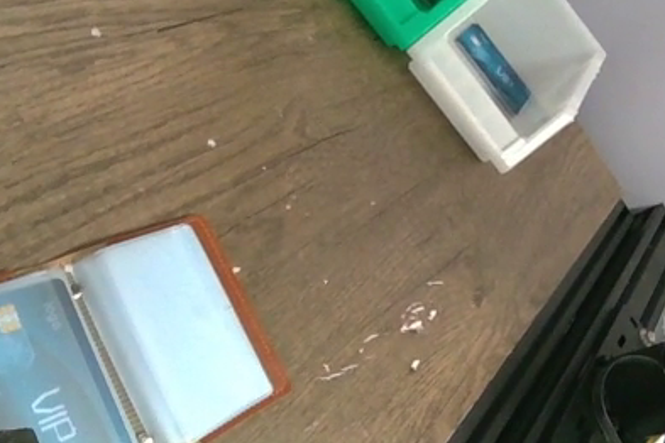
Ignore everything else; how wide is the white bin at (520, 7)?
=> 11.9 cm
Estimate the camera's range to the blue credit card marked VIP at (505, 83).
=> 61.5 cm
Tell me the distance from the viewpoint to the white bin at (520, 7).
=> 60.6 cm
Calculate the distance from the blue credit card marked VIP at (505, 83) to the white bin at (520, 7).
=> 7.0 cm
